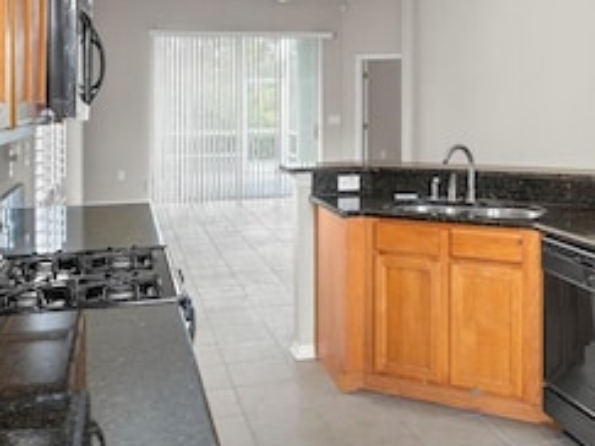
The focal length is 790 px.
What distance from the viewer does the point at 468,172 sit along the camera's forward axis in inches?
163

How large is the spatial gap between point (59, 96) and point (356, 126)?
9.16 m

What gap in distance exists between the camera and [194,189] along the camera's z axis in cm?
1064

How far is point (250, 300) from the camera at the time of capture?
586 centimetres

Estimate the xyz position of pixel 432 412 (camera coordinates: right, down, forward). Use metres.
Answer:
(0.64, 0.87, 3.80)

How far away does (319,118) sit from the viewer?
1061 cm

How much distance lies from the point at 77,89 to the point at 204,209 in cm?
842

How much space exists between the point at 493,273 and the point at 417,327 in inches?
19.2

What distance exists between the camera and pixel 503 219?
11.8ft

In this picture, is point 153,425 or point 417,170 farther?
point 417,170

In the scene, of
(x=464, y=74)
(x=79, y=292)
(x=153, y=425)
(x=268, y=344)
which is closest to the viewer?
(x=153, y=425)

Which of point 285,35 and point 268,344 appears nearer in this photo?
point 268,344

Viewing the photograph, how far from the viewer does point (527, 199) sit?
4037 millimetres

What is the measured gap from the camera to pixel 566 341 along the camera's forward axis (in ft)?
10.8

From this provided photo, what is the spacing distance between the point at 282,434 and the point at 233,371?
85 cm

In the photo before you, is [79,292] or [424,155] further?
[424,155]

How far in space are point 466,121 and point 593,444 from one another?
18.3 ft

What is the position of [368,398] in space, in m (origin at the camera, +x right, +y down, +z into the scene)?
(0.36, 0.84, 3.99)

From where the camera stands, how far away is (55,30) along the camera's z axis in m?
1.63

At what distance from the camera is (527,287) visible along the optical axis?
138 inches

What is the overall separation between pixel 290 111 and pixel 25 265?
332 inches

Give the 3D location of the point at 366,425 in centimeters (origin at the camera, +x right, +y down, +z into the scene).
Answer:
(32, 89, 367)

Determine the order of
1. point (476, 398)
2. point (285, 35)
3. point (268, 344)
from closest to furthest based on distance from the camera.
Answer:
point (476, 398) < point (268, 344) < point (285, 35)
